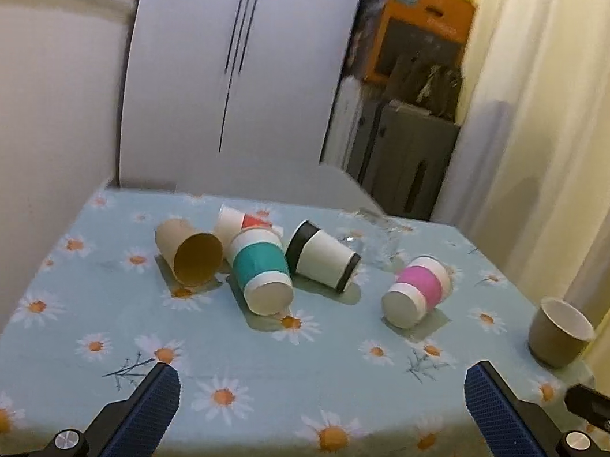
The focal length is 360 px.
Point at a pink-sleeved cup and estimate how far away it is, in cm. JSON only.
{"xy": [424, 283], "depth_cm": 44.2}
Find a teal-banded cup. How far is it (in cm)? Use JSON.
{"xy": [254, 254], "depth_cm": 40.7}
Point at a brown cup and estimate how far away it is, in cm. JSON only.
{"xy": [561, 332], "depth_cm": 40.2}
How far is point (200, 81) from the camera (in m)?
1.40
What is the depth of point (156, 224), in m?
0.52
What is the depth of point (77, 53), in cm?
78.8
